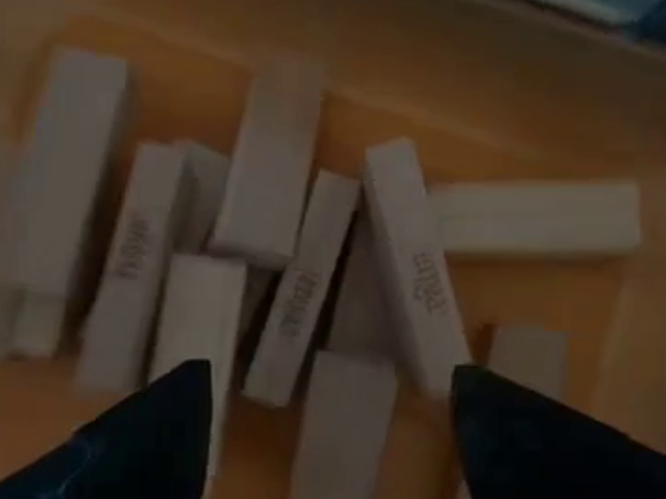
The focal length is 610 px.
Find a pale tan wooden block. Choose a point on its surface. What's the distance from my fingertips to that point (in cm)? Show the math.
Where the fingertips would meet: at (339, 385), depth ≈ 10.9 cm
Pale tan wooden block: at (257, 230), depth ≈ 18.6 cm
Forward = object depth − fingertip depth = 18.6 − 10.9 = 7.7 cm
Right of the fingertips ≈ -1.8 cm
Down from the fingertips ≈ -3.4 cm
Total distance = √(forward² + right² + down²) = √(7.7² + (-1.8)² + (-3.4)²) = 8.6 cm
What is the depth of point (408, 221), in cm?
18.0
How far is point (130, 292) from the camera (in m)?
0.179
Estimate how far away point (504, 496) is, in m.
0.086
